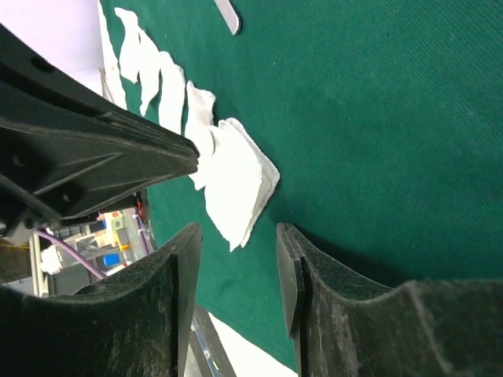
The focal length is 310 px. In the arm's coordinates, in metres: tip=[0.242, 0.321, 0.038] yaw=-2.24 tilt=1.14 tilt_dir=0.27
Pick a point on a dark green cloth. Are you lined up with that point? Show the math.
Dark green cloth: at (371, 101)
Spot straight below the gripper: (270, 220)
Error right in the image ≈ 0.055 m
Error up in the image ≈ 0.060 m
Image right, in the arm's axes = (cos(yaw), sin(yaw)) = (cos(-2.24), sin(-2.24)) = (-0.620, -0.784)
Image up, in the arm's axes = (-sin(yaw), cos(yaw)) = (0.784, -0.620)
Move = error right × image right + error up × image up = 0.055 × (-0.620, -0.784) + 0.060 × (0.784, -0.620) = (0.013, -0.080) m
Goal = tip + move = (0.242, 0.321) + (0.013, -0.080) = (0.255, 0.241) m
Distance to move = √(0.013² + (-0.080)²) = 0.081 m
Lined up (within 0.02 m)? 0.081 ≥ 0.02, so no
